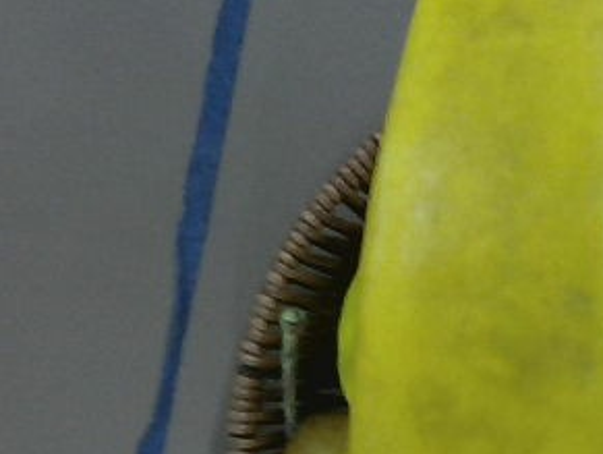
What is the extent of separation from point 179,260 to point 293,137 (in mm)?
54

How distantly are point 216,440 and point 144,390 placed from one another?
28 millimetres

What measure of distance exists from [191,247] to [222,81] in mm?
55

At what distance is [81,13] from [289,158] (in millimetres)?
83

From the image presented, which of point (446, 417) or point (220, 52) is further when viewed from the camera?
point (220, 52)

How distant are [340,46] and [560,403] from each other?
0.216 meters

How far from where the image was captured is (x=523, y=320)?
112mm

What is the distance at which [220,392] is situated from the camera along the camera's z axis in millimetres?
317

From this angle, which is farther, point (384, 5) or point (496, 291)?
point (384, 5)

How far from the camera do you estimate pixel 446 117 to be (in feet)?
0.396

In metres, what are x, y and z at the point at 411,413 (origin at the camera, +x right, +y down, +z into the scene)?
(0.013, 0.022, 0.117)

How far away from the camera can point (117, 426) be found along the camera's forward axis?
1.045 ft

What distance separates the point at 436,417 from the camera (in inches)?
4.55

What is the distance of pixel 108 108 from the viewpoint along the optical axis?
315 mm

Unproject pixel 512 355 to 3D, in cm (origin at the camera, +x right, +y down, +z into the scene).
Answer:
(2.5, 1.5, 11.2)

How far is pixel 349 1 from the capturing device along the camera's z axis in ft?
1.017

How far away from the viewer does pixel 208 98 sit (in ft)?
1.028

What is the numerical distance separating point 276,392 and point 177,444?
58mm

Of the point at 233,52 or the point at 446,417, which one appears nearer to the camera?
the point at 446,417

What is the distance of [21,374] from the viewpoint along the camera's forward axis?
32.0cm

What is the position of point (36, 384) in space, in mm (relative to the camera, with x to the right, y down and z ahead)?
(-84, 49, 319)
